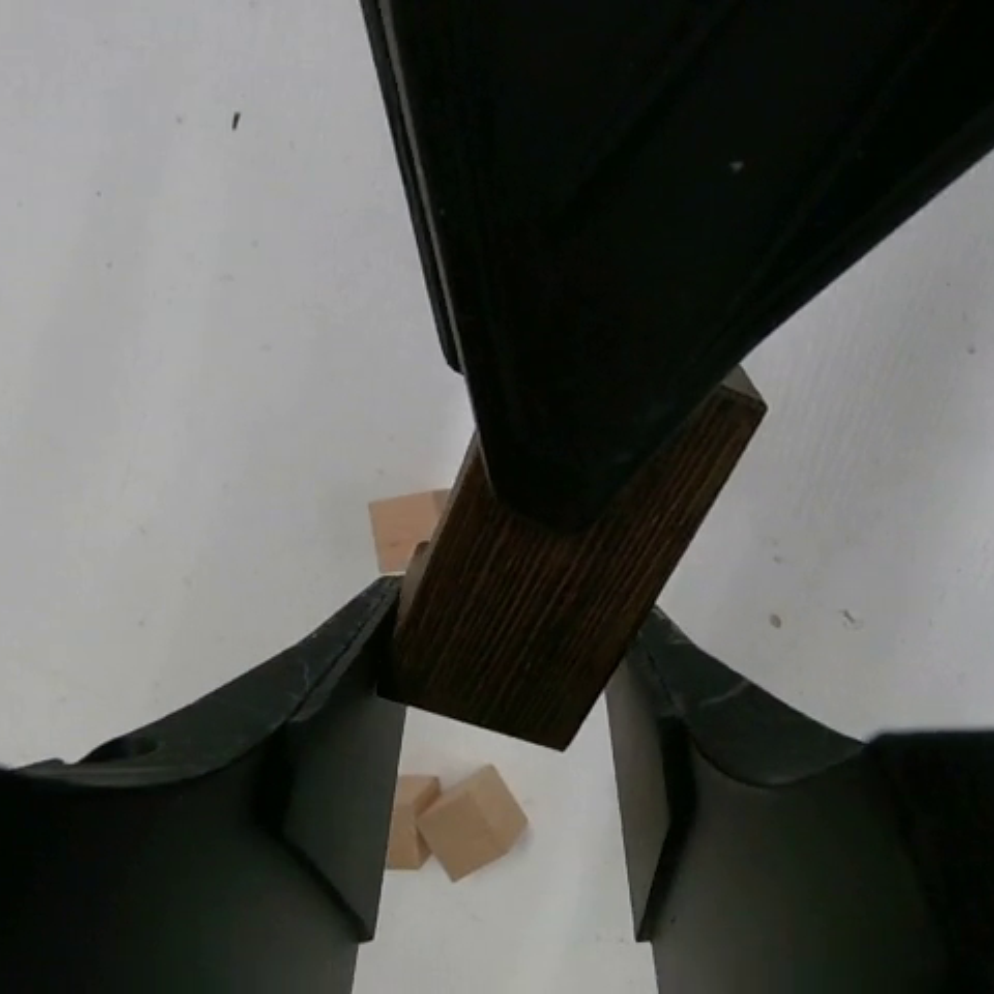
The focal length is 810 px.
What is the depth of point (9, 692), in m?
0.414
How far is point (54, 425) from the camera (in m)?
0.398
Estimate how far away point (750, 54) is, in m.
0.064
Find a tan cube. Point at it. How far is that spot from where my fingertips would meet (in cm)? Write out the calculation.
Where the fingertips would meet: at (504, 597), depth ≈ 14.9 cm
Tan cube: at (473, 823), depth ≈ 32.3 cm
Ahead = object depth − fingertip depth = 32.3 − 14.9 = 17.4 cm
Right of the fingertips ≈ -1.9 cm
Down from the fingertips ≈ 11.0 cm
Straight-line distance = √(ahead² + right² + down²) = √(17.4² + (-1.9)² + 11.0²) = 20.7 cm
